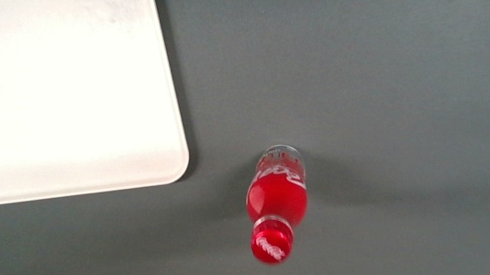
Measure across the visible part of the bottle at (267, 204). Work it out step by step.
Physical size ≈ 5.0 cm
Endpoints: (247, 204), (306, 204)
Size in pixels = 306 - 247 = 59 px
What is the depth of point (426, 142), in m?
0.387
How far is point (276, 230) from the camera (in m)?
0.231
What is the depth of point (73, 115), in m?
0.381
